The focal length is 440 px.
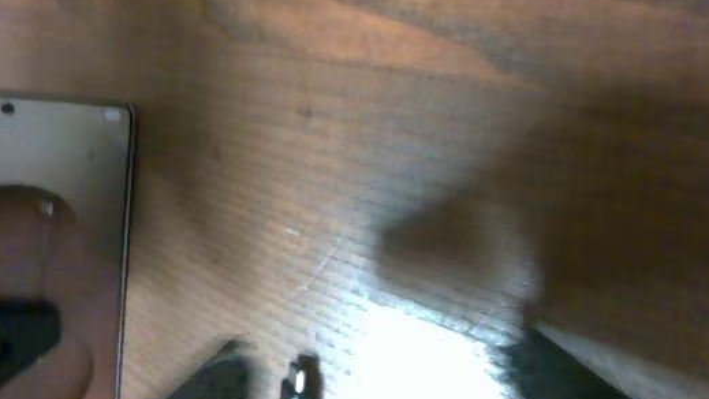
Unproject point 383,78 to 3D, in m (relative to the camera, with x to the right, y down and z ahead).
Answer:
(0.008, -0.031, 0.115)

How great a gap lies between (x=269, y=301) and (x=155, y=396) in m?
0.080

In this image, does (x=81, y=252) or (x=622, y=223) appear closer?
(x=622, y=223)

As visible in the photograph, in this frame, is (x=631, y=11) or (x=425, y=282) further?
(x=425, y=282)

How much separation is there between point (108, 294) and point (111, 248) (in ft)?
0.062

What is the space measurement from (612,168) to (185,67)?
131mm

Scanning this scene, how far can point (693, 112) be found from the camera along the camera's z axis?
8.3 centimetres

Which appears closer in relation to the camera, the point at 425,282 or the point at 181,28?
the point at 425,282

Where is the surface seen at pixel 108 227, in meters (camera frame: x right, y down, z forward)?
(-0.094, 0.011, 0.171)

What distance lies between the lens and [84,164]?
163 mm

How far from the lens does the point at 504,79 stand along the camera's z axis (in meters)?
0.100

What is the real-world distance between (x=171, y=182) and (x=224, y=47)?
0.052 metres

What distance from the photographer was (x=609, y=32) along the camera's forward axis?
89 mm

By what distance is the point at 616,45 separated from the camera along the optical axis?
0.291ft

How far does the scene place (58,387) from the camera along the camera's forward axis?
16.6 centimetres

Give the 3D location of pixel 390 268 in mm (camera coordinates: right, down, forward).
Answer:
(10, 19, 120)

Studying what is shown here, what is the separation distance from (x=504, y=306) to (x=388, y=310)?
0.104 ft

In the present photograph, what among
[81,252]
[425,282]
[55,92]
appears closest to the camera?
[425,282]

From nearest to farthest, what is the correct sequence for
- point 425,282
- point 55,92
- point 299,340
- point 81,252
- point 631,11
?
point 631,11 < point 425,282 < point 299,340 < point 81,252 < point 55,92

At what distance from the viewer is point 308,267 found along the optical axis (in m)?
0.134

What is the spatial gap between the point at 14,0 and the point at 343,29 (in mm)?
171

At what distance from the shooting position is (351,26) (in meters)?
0.118

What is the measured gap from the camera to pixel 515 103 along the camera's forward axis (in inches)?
3.92
